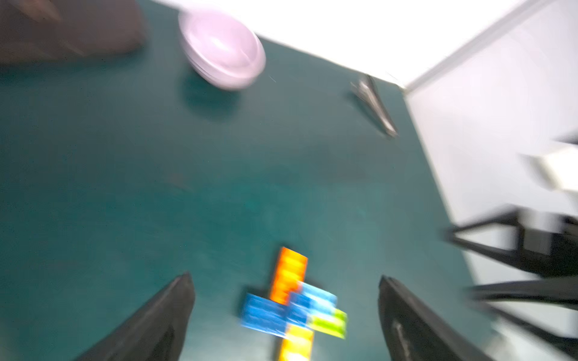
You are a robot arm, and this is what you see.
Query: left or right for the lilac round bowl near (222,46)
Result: Left.
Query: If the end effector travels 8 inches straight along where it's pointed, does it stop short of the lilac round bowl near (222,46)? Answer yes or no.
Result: Yes.
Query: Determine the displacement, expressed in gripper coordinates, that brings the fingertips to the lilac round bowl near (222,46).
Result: 4.4 inches to the left, 4.7 inches up, 13.6 inches forward.
